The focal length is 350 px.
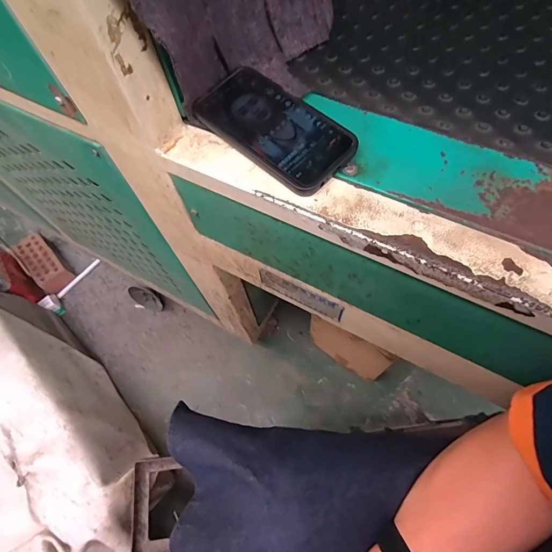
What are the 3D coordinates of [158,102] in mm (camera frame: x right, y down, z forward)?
(-112, -165, 329)

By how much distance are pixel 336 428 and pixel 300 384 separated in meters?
0.167

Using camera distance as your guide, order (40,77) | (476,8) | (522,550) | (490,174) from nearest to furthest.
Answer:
(522,550) < (490,174) < (40,77) < (476,8)

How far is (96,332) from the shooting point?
1243mm

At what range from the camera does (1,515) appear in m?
0.766

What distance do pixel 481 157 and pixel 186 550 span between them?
0.448 metres

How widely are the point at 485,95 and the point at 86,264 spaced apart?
141.6 cm

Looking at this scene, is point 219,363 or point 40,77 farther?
point 219,363

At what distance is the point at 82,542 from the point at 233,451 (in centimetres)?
61.9

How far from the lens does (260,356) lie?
45.46 inches

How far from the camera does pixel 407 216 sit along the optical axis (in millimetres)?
306

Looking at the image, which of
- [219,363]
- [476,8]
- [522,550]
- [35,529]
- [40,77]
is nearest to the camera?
[522,550]

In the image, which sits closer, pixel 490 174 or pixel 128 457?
pixel 490 174

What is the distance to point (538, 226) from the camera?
0.939 ft

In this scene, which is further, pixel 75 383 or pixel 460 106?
pixel 75 383

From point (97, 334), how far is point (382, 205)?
3.991 feet

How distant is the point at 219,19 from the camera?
325mm

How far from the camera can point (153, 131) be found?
34.2 centimetres

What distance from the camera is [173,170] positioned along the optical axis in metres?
0.373

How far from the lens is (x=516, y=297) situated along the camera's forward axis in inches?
10.56

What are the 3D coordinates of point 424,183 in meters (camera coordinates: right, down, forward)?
(0.136, -0.084, 0.316)

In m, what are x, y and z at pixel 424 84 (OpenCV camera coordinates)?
(0.172, -0.223, 0.401)

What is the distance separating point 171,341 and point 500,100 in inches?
43.87
